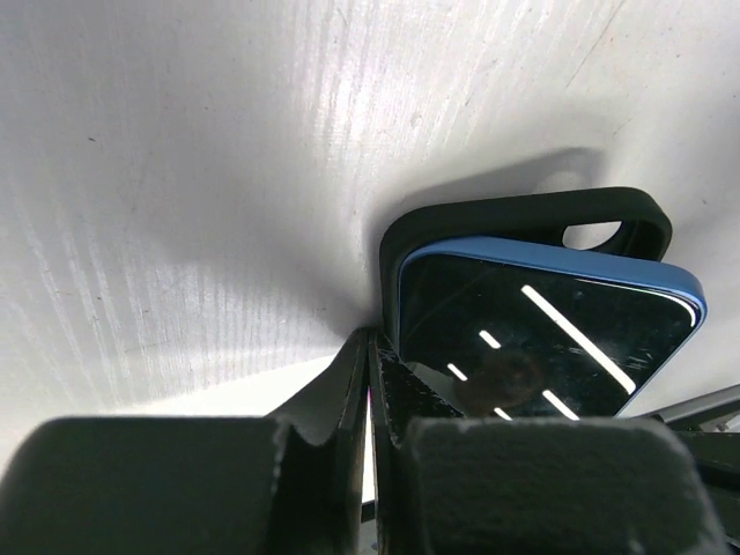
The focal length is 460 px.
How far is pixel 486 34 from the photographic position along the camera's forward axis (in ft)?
0.282

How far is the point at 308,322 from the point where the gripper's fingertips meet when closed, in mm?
26

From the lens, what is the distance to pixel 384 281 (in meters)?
0.123

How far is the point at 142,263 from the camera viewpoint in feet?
0.319

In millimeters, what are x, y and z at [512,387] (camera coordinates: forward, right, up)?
(144, 44, -33)

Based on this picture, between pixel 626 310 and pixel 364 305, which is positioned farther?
pixel 364 305

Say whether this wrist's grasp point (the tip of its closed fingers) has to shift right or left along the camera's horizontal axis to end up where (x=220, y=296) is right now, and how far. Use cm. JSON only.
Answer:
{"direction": "left", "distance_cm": 3.6}

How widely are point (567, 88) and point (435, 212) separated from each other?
4.0 cm

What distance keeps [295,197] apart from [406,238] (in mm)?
29

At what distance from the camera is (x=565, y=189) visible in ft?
0.416

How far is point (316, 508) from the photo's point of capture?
0.051 metres

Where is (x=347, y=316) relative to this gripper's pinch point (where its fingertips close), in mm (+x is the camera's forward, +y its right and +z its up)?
(-14, -6, 8)

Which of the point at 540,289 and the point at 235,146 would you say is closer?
the point at 235,146

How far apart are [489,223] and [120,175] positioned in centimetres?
8.1

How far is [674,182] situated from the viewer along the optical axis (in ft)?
0.468

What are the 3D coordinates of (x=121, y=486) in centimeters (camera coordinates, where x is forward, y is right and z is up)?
(3.1, -1.7, -1.4)

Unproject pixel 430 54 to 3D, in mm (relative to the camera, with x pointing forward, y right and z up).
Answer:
(85, 11, 43)

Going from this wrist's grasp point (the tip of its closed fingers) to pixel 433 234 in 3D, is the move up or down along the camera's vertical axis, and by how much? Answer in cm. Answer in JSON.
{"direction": "up", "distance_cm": 2.9}

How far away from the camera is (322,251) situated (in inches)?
4.44

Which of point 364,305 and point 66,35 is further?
point 364,305

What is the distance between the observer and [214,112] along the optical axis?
0.261ft

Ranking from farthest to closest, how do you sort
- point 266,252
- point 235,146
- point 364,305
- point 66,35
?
point 364,305 → point 266,252 → point 235,146 → point 66,35

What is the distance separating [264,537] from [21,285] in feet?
0.296

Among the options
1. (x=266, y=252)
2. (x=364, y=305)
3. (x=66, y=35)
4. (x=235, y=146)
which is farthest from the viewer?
(x=364, y=305)

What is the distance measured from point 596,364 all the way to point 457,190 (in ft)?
0.215

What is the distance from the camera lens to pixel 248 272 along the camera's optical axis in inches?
4.31

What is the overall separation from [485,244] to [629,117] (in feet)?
0.166
